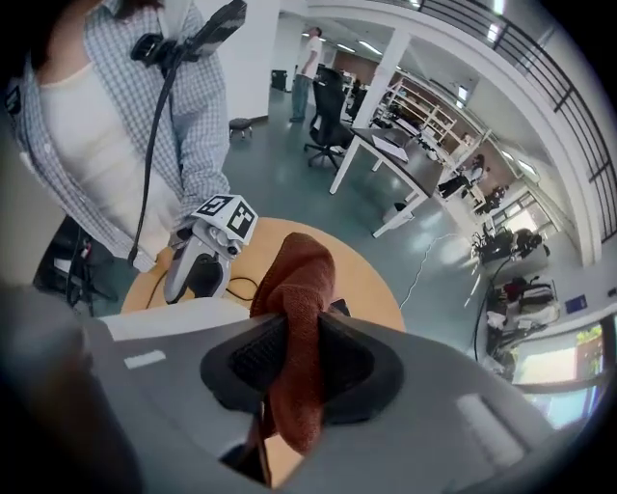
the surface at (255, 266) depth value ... 0.42 metres
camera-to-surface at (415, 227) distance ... 1.82 metres
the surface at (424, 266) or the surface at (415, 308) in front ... the surface at (415, 308)
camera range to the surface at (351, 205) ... 1.68 metres
